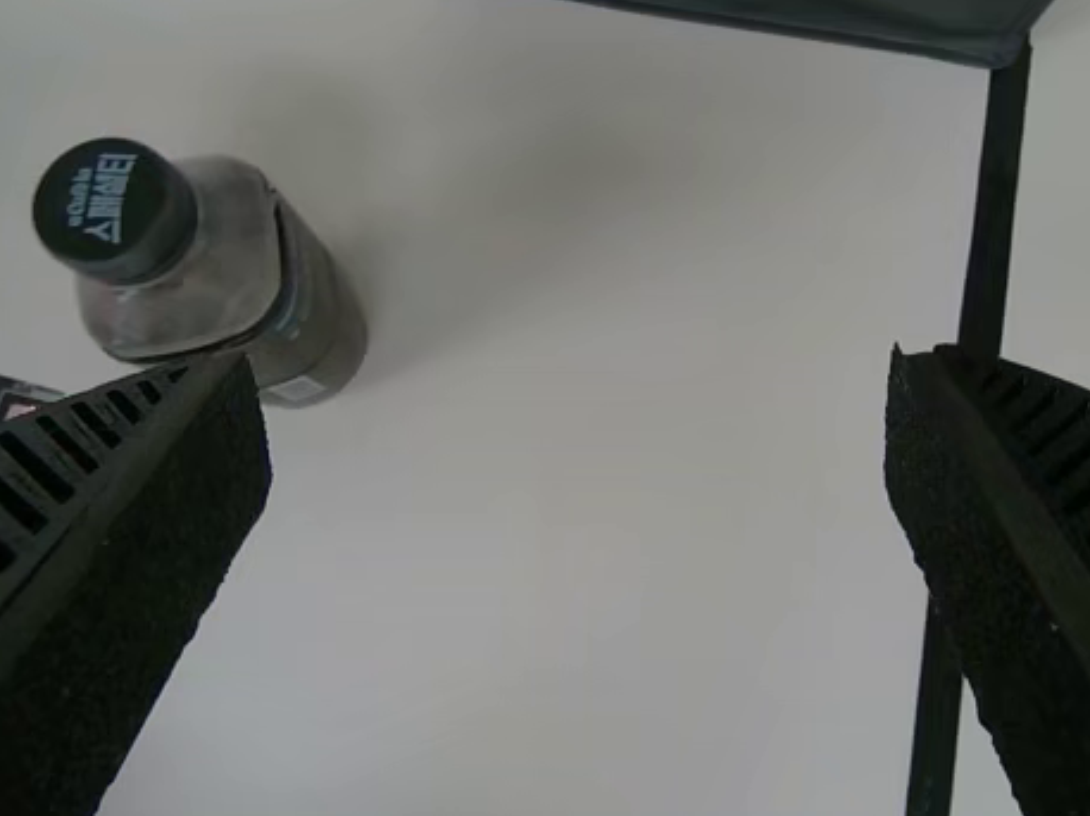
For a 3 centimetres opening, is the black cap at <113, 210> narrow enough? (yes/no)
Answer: no
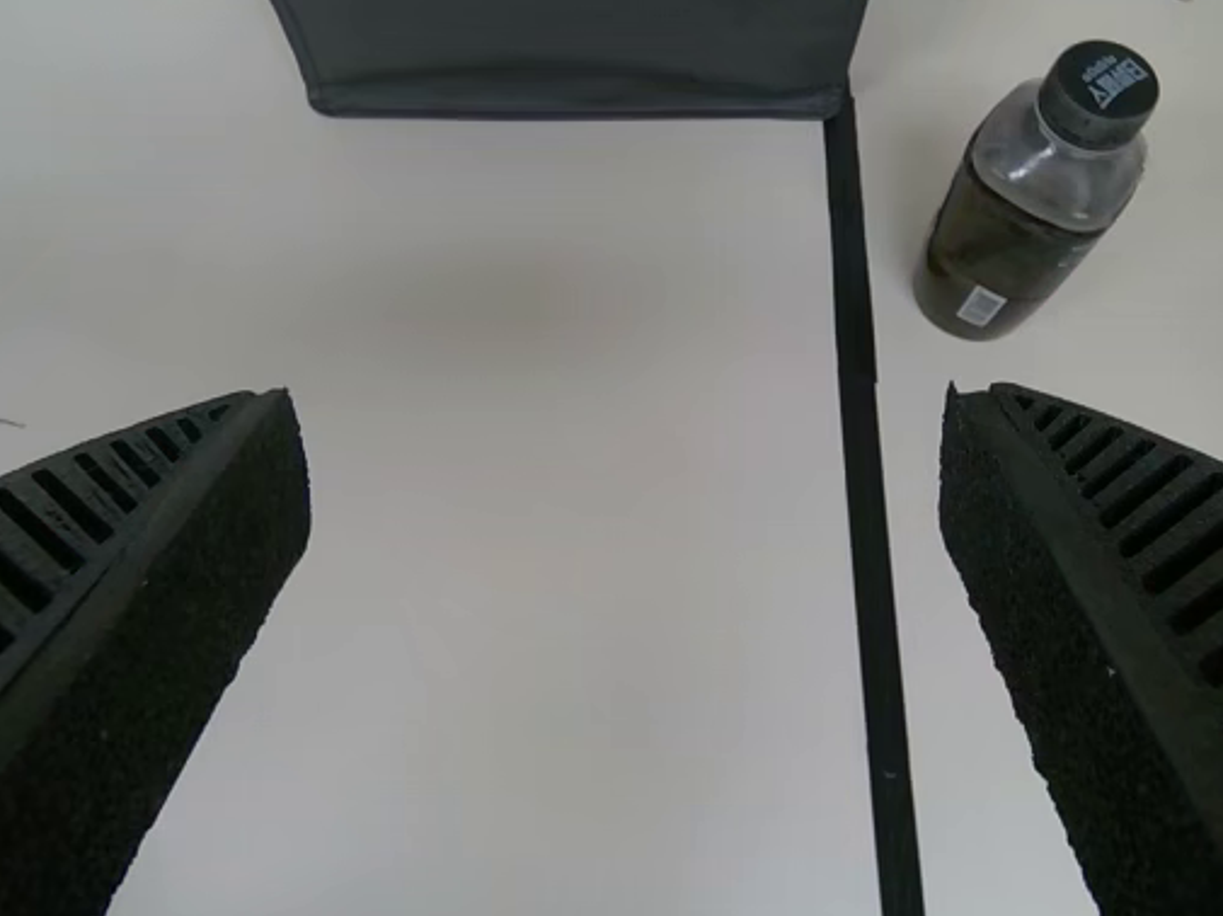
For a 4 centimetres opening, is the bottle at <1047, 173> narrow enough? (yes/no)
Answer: no
